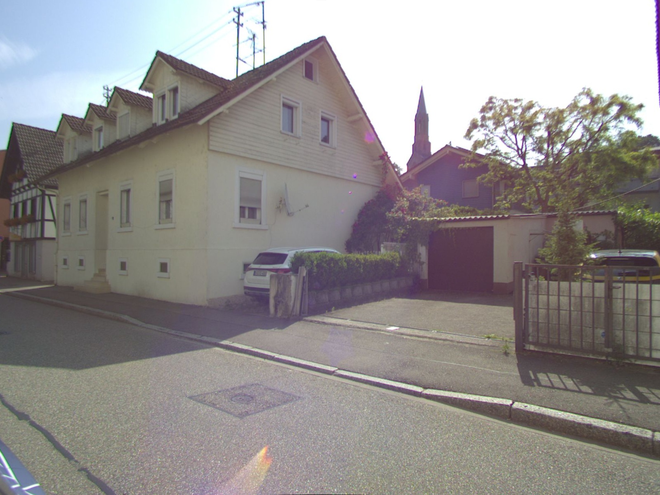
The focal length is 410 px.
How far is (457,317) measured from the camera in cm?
911

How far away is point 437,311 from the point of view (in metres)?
10.1

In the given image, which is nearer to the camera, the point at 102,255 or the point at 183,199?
the point at 183,199

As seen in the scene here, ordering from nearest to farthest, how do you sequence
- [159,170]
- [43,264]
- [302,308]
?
[302,308]
[159,170]
[43,264]

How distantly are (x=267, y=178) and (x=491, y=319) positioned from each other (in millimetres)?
7930

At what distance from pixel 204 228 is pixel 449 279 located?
27.4 ft

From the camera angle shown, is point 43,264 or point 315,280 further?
point 43,264

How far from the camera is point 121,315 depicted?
10.7 meters

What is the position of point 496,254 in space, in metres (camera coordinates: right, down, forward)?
(5.29, 0.22, 13.15)

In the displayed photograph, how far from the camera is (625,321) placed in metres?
5.53

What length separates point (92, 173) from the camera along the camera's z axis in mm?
17246

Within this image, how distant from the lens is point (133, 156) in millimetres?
14677

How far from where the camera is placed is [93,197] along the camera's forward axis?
56.1 ft

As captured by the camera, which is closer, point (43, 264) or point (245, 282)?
point (245, 282)

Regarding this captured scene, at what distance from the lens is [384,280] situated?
12.8 metres

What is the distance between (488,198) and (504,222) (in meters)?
16.2

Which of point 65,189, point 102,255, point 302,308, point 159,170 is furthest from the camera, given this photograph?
point 65,189

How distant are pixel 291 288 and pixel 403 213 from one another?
718 centimetres

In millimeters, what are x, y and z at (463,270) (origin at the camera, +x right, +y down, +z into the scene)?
(4524, 767, 14028)

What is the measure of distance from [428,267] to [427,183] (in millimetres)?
17374

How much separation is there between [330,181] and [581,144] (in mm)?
13596

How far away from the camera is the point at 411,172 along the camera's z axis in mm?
31118

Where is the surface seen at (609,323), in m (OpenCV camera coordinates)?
(3.78, 1.00, 5.62)
